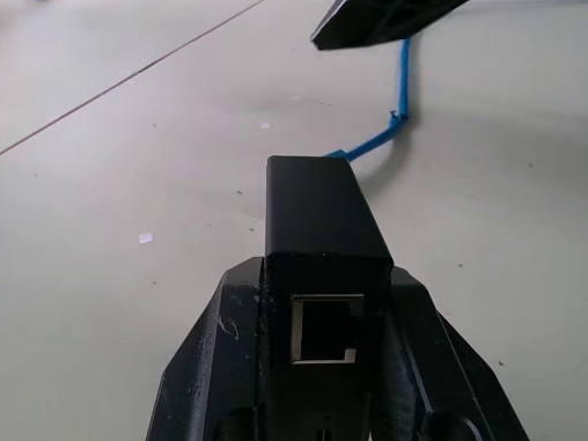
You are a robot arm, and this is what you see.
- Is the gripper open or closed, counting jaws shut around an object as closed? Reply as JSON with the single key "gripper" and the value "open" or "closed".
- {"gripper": "closed"}
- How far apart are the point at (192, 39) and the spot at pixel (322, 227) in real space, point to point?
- A string stretched from the point at (192, 39) to the spot at pixel (322, 227) would measure 11.0 inches.
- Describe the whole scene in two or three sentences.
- A black gripper reaches in from the bottom of the photo, with a black box-shaped object between its jaws that has a square metallic outline on its near face. Below it is a pale surface scattered with small specks, with a thin reddish line running across the upper left. Toward the top are a bent blue cord-like item and part of another dark object cut off by the edge.
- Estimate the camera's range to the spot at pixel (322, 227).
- The camera is separated from the spot at pixel (322, 227) by 3.2 inches.
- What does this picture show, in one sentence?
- It shows a black gripper with a black box-shaped object between its jaws above a pale, speckled surface, with a blue cord-like item beyond it.
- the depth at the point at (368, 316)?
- The distance from the camera to the point at (368, 316) comes out to 3.0 inches.
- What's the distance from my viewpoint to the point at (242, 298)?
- The point at (242, 298) is at a depth of 2.9 inches.
